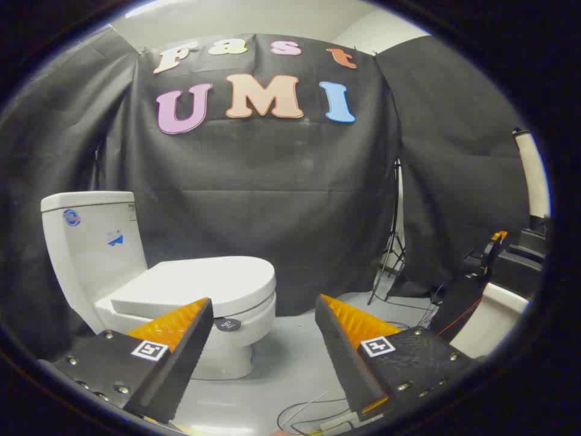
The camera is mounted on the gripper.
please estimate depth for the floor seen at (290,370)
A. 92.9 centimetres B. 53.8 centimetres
B.
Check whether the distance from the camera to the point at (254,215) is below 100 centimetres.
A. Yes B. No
A.
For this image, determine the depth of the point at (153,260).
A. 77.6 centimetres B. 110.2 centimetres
A.
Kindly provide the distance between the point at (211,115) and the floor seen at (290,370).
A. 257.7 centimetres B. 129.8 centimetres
B.
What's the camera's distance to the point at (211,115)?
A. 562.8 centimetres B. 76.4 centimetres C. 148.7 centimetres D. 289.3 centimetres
B.
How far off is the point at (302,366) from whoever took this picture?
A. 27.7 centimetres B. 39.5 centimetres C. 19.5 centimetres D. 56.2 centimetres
D.
